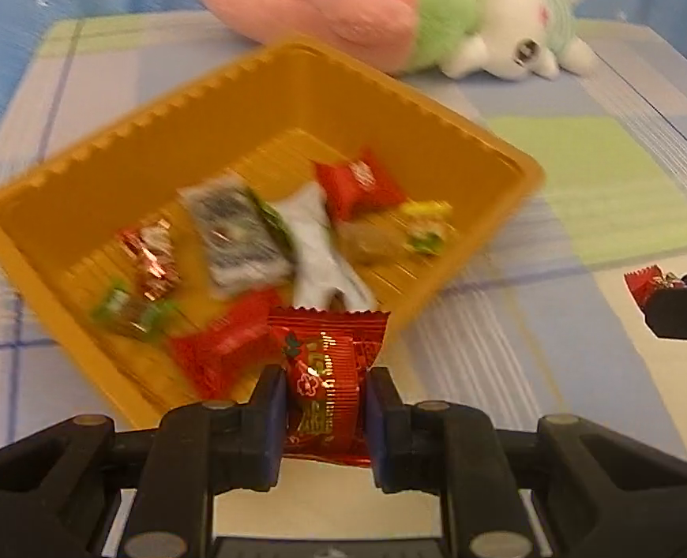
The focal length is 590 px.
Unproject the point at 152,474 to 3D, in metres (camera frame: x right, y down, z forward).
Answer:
(-0.027, 0.028, 0.078)

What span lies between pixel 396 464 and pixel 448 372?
0.234 metres

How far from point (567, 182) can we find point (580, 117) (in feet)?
0.370

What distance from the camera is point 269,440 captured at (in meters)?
0.102

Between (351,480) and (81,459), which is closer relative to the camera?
(81,459)

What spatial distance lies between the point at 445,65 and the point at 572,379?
31.8cm

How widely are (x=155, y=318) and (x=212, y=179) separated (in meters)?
0.129

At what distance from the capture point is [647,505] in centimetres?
6.5

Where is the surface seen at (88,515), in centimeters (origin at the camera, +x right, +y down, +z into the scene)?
(-3.7, 3.5, 7.6)

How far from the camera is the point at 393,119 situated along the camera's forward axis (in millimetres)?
390

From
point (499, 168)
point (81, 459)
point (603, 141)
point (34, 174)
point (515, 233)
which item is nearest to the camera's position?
point (81, 459)

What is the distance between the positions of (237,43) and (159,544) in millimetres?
563

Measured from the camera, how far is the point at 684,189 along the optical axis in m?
0.461

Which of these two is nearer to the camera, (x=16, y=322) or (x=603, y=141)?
(x=16, y=322)

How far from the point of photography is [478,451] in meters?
0.086

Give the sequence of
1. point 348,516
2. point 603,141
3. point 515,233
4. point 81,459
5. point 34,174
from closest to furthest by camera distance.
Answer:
1. point 81,459
2. point 348,516
3. point 34,174
4. point 515,233
5. point 603,141

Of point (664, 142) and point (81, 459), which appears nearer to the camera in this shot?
point (81, 459)

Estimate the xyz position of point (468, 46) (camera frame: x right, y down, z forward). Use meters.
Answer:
(0.116, -0.211, 0.502)

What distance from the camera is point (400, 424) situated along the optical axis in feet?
0.347

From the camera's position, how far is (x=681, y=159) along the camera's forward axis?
49.2 centimetres

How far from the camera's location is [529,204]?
42.6cm

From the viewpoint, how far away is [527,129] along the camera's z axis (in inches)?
19.34

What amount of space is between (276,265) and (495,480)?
10.37 inches
